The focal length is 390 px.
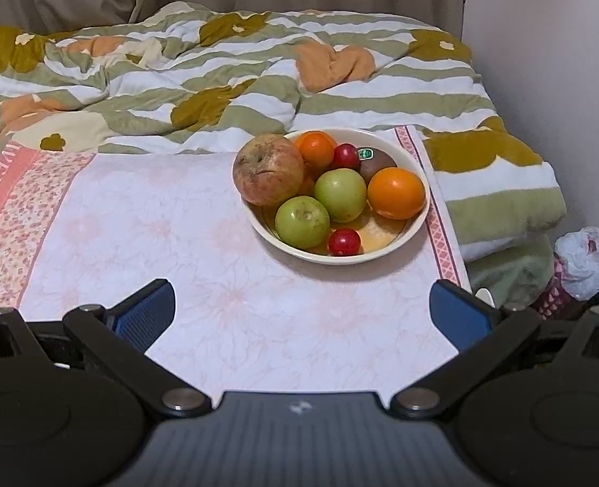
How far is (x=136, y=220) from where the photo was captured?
43.8 centimetres

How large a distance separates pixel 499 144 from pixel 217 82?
0.69m

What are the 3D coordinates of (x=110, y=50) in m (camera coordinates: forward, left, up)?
(1.019, 0.583, 0.573)

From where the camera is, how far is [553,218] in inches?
22.59

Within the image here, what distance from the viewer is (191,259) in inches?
15.99

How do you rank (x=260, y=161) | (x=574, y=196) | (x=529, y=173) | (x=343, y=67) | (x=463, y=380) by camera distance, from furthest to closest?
(x=343, y=67) → (x=574, y=196) → (x=529, y=173) → (x=260, y=161) → (x=463, y=380)

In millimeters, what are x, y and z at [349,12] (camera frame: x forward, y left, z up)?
(1219, -176, 799)

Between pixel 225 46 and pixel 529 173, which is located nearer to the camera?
pixel 529 173

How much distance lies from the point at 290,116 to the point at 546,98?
0.66 m

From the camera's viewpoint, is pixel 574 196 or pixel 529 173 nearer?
pixel 529 173

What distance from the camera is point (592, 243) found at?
68.4 cm

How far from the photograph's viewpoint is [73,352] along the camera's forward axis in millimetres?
84

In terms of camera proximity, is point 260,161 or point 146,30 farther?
point 146,30

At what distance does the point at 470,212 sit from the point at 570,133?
1.465ft

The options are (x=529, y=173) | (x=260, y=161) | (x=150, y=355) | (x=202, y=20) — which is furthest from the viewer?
(x=202, y=20)

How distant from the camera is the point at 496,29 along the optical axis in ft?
3.27

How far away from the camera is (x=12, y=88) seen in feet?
2.95

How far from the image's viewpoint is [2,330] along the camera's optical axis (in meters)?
0.07

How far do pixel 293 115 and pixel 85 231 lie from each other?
1.873 ft

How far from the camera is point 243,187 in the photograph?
1.235 feet

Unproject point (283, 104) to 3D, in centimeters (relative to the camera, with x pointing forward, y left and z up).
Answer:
(84.7, 3.5, 30.7)

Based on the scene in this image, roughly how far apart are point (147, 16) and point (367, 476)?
1622 millimetres

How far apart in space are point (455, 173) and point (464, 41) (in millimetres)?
941
